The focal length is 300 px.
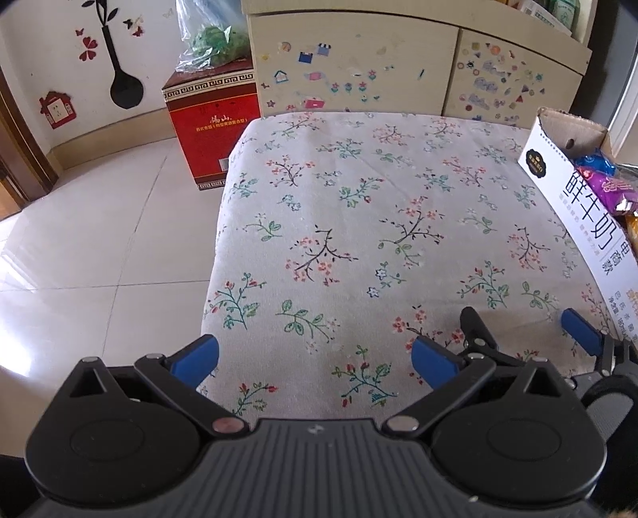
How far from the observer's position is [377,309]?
0.204m

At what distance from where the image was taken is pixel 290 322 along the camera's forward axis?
0.201 m

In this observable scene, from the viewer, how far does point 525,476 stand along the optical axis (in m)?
0.036

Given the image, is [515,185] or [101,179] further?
[101,179]

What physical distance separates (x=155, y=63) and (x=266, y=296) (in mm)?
884

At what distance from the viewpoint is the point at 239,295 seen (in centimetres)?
21.5

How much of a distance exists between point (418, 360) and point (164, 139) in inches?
41.45

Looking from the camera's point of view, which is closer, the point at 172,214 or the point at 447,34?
the point at 447,34

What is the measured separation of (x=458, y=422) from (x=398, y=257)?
0.181m

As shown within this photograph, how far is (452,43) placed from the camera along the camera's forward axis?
0.279 meters

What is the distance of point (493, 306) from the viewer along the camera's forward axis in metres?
0.202

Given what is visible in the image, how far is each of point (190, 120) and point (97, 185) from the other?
1.706 ft

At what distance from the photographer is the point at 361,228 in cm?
24.6

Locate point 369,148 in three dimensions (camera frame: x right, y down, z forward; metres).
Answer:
(0.062, -0.137, 0.320)

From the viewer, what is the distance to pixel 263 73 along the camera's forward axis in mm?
326

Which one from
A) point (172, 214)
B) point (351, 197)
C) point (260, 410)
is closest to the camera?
point (260, 410)

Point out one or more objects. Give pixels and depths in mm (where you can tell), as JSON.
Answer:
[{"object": "purple bag", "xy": [606, 189]}, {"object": "red carton", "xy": [213, 127], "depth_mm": 560}, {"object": "blue packet", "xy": [596, 161]}, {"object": "tiled floor", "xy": [100, 239], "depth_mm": 637}]

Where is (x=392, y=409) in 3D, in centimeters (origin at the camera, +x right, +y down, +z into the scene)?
(4.8, 8.8, 16.5)
